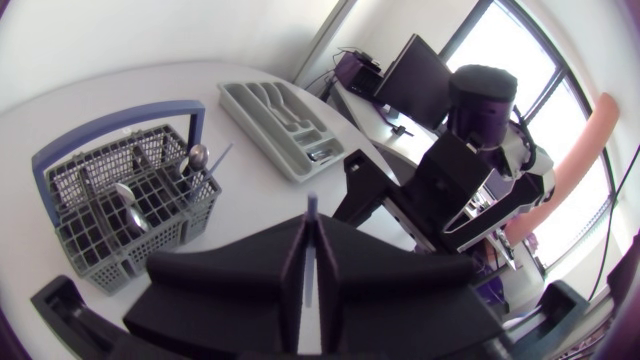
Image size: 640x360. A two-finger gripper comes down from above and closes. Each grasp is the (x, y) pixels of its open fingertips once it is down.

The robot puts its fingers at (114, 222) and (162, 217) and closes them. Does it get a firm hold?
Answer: Yes

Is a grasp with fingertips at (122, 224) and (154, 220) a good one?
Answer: Yes

